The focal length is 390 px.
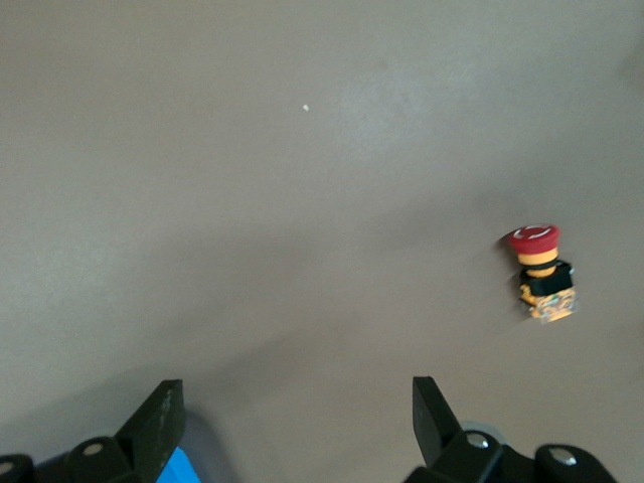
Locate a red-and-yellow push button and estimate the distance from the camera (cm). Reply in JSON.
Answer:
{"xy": [542, 273], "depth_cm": 32.0}

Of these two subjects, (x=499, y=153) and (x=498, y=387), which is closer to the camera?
(x=499, y=153)

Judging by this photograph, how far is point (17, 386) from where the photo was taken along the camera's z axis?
32.0 cm

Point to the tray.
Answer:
[182, 469]

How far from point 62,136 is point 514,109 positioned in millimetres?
366

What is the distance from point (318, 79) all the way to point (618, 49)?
25.5cm

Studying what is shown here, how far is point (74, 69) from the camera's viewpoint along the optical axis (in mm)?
295

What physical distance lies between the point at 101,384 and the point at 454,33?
41.4 centimetres

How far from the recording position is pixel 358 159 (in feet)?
1.052

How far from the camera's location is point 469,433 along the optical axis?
108 millimetres

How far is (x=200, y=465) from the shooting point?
0.343 meters

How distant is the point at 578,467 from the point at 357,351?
0.255 meters

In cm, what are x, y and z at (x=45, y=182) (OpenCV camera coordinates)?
(-21.9, -4.8, 30.3)

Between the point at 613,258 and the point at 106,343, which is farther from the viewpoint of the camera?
the point at 613,258

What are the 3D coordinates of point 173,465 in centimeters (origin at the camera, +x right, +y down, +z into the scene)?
(-12.0, 17.7, 30.7)

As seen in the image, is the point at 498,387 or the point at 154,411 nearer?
the point at 154,411

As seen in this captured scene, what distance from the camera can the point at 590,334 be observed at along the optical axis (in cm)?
35.8

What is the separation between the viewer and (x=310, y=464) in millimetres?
351

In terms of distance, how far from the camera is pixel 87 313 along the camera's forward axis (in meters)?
0.317
